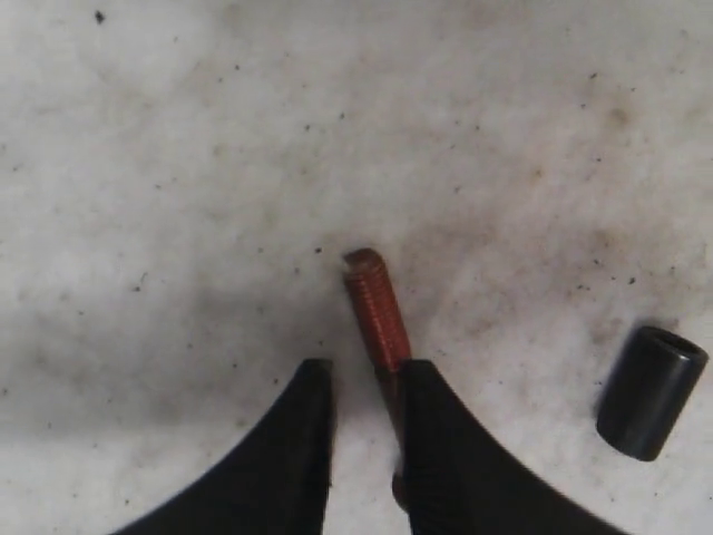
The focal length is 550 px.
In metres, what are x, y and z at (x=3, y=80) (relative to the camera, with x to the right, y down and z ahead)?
(-0.055, -0.025, 0.086)

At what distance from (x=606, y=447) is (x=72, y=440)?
15.1cm

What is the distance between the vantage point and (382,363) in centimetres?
12.3

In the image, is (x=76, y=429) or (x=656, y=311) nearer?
(x=76, y=429)

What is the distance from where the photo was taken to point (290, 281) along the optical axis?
0.12 meters

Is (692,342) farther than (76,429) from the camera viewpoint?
Yes

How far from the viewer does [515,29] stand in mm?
111

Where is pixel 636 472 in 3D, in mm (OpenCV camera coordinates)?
(93, 76, 185)

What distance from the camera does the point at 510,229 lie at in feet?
0.42

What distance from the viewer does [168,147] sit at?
98 millimetres

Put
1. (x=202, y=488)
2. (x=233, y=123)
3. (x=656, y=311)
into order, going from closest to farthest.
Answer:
(x=202, y=488), (x=233, y=123), (x=656, y=311)

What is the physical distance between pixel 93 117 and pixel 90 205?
0.051 feet

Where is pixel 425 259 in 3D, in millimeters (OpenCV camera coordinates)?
(15, 4, 125)

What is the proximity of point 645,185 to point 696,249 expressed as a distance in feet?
0.10

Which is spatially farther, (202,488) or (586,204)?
(586,204)

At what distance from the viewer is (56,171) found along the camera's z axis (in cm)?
9.3

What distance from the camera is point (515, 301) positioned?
13.8 centimetres

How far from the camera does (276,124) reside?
0.336 ft

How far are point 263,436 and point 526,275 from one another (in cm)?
8.0

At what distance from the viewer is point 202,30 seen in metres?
0.09

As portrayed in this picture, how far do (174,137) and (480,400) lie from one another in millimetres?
103

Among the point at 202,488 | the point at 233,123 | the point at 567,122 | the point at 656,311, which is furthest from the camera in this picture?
the point at 656,311
